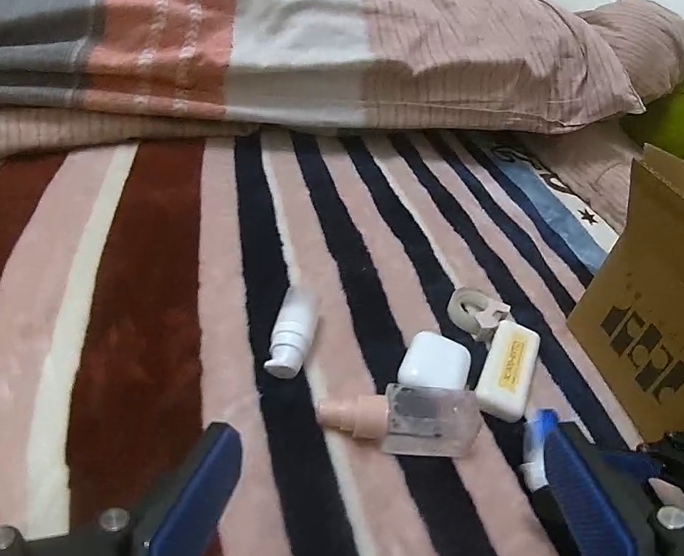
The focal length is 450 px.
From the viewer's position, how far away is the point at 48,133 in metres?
0.37

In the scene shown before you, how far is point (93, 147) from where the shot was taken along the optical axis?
1.335ft

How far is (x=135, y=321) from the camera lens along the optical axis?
0.845 feet

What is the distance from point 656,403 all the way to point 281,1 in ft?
1.82

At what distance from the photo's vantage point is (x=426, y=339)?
0.29 m

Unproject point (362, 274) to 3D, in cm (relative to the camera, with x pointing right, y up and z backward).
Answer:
(1.6, 0.3, -34.8)

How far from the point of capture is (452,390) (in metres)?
0.25

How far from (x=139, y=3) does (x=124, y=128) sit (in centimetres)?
14.1

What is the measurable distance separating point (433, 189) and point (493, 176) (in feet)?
0.47

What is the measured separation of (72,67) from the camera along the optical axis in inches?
14.05

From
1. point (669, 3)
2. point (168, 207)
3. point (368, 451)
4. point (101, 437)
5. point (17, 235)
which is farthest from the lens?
point (669, 3)

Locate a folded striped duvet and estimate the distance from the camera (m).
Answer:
(251, 19), 0.447 m

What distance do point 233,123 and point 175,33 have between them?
0.423 ft

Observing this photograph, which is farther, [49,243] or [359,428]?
[49,243]

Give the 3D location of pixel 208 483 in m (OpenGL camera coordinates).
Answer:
(-0.033, -0.048, -0.095)

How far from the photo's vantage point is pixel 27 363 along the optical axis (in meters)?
0.21

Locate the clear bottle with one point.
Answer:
[432,422]

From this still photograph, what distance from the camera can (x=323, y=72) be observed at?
1.535ft

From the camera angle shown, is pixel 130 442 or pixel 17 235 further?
pixel 17 235
